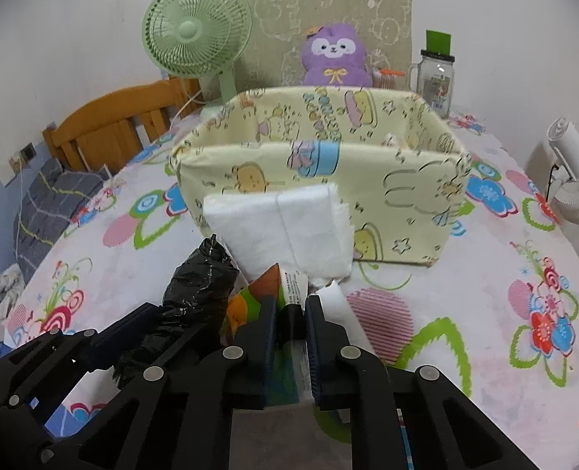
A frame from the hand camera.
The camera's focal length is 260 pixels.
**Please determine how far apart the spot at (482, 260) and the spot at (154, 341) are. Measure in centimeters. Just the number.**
25.3

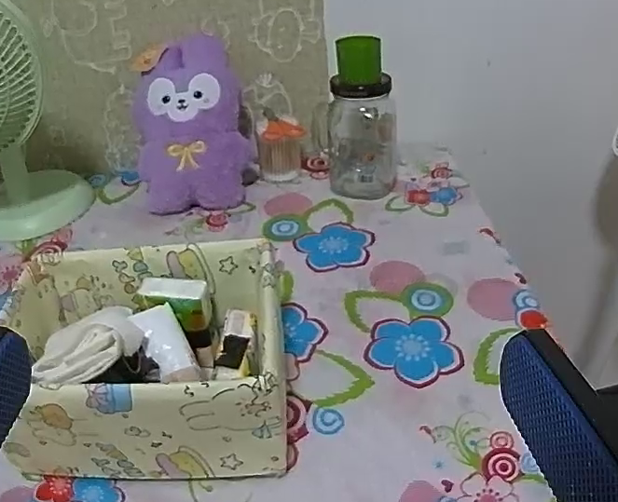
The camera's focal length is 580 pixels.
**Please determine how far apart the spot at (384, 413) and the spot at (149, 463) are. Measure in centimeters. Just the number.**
17.2

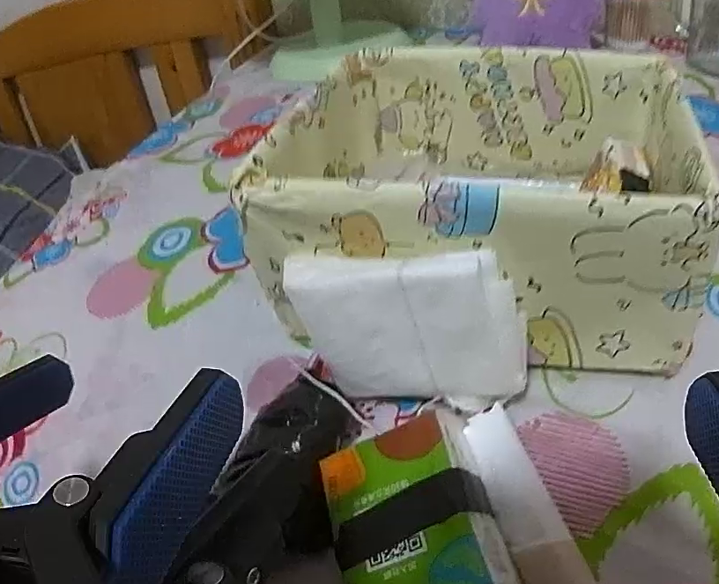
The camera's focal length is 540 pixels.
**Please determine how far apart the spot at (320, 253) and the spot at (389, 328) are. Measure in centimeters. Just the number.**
4.4

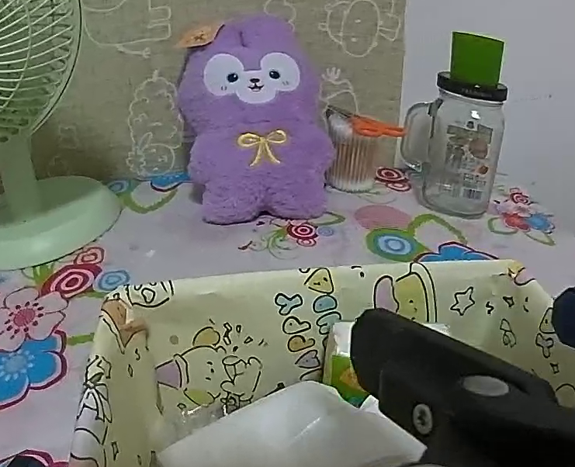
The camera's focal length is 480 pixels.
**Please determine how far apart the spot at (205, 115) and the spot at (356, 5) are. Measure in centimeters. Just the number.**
23.0

